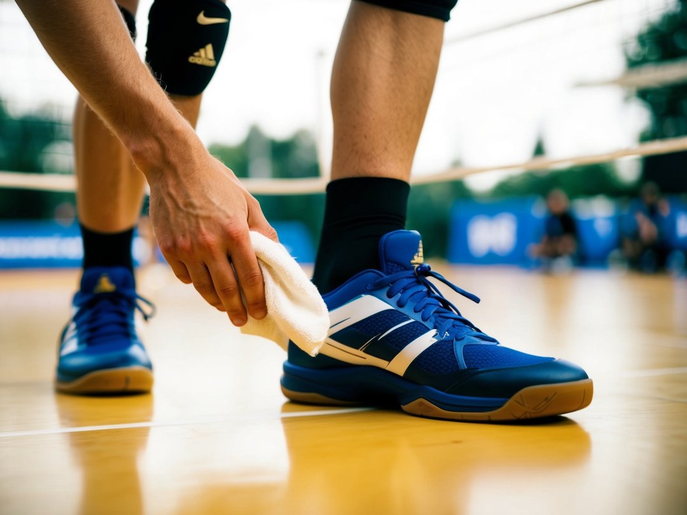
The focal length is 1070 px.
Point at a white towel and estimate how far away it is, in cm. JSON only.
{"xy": [288, 301], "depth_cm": 90.7}
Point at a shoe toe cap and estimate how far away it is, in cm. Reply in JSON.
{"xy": [516, 378], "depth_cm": 97.0}
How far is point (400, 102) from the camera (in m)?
1.116
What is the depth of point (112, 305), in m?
1.259
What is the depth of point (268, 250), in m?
0.888
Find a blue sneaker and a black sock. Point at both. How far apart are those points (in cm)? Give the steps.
Blue sneaker: pixel (425, 352), depth: about 102.4 cm
Black sock: pixel (357, 226), depth: about 109.1 cm
Difference across the image: about 13.6 cm
Depth difference = 109.1 - 102.4 = 6.7 cm
Total distance = sqrt(difference across the image^2 + depth difference^2) = sqrt(13.6^2 + 6.7^2) = 15.2 cm
